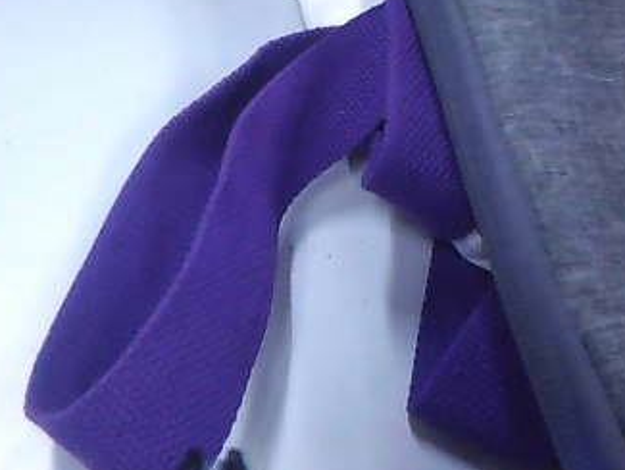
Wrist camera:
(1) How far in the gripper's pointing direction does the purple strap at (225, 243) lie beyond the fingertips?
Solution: The forward distance from the fingertips along the approach axis to the purple strap at (225, 243) is 10.9 cm.
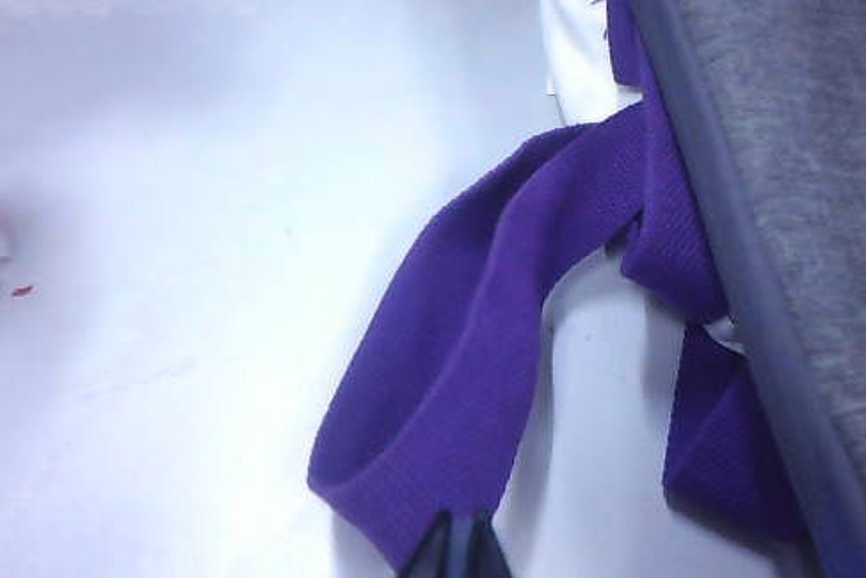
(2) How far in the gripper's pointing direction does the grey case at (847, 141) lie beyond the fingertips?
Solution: The forward distance from the fingertips along the approach axis to the grey case at (847, 141) is 12.6 cm.
